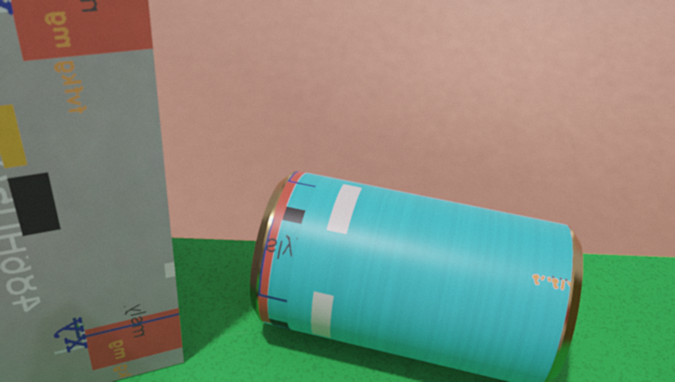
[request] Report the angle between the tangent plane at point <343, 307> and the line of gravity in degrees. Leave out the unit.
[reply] 10
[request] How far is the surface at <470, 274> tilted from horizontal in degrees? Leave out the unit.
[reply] 38
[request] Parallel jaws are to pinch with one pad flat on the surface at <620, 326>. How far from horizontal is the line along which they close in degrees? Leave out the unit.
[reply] 90
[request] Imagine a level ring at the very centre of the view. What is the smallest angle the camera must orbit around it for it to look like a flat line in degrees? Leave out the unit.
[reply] 36
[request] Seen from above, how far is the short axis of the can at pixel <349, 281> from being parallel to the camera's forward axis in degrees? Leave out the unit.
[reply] 14
